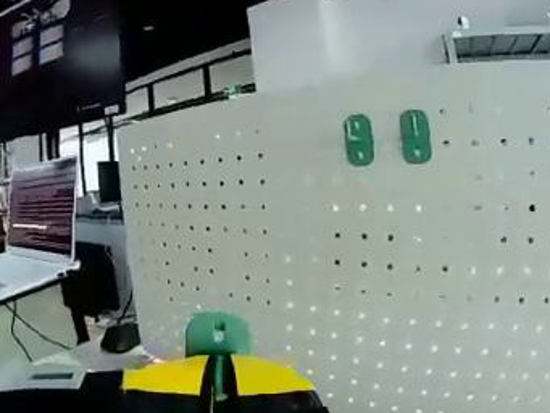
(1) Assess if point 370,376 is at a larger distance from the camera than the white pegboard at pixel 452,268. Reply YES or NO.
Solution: YES
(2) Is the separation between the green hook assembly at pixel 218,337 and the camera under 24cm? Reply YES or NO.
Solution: YES
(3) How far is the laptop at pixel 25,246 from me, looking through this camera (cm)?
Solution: 67.7cm from the camera.
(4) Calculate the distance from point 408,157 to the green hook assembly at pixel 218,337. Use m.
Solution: Straight line: 0.217m.
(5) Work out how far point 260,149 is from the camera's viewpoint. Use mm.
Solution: Point 260,149 sits about 338mm away.
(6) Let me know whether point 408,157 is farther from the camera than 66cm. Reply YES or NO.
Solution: NO
